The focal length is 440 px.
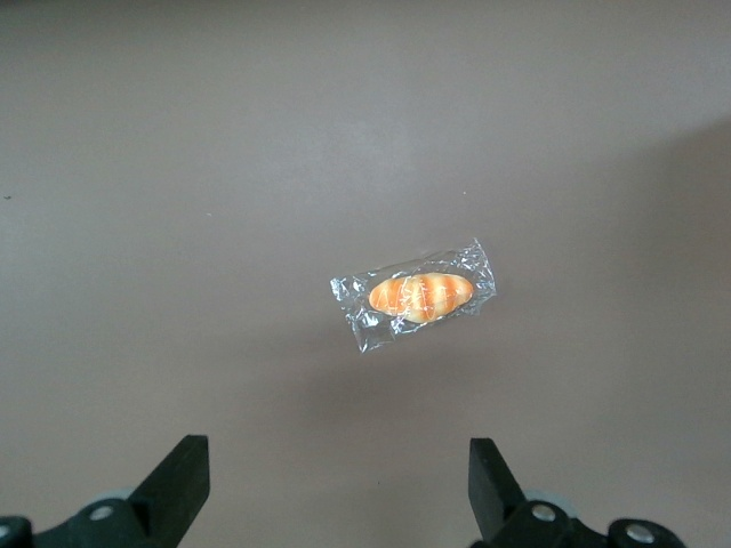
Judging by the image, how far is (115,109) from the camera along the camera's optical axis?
558 millimetres

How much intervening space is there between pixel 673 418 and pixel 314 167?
0.596 m

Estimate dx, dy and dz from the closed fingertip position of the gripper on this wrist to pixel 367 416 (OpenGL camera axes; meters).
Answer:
(0.010, -0.133, -0.441)

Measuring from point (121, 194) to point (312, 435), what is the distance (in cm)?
40.7

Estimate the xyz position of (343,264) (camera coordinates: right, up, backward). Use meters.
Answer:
(-0.033, 0.021, -0.582)

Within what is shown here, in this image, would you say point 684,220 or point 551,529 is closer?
point 551,529

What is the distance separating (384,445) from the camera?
60.9 centimetres

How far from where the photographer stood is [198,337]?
59.4 cm

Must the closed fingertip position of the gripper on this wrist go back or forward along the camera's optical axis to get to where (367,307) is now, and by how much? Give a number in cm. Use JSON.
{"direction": "forward", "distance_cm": 41.9}

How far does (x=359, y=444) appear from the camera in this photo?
1.998 ft

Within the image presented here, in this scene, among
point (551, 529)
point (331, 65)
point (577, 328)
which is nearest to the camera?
point (551, 529)

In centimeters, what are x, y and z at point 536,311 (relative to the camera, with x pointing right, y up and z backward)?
(22.3, -4.1, -59.0)

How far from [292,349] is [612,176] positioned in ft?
1.562

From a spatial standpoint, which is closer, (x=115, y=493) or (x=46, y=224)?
(x=46, y=224)

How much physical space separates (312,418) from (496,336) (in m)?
0.273

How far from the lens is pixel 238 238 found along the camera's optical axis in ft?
1.898

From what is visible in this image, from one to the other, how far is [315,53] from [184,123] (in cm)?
18.9

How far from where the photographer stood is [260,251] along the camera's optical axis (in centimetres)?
58.1

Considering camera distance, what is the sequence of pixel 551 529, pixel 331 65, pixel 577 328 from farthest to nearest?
pixel 577 328 → pixel 331 65 → pixel 551 529

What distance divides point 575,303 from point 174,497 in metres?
0.573

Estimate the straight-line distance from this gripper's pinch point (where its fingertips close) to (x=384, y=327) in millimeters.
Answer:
423

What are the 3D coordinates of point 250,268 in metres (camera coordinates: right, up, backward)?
(-0.155, 0.015, -0.583)

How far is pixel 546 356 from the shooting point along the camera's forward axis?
59.7cm

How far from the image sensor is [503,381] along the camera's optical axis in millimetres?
600

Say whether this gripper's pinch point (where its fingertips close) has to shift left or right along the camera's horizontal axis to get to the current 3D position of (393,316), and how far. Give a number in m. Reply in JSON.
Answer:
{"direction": "right", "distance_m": 0.044}

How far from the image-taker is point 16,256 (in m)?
0.581

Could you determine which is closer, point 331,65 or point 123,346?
point 331,65
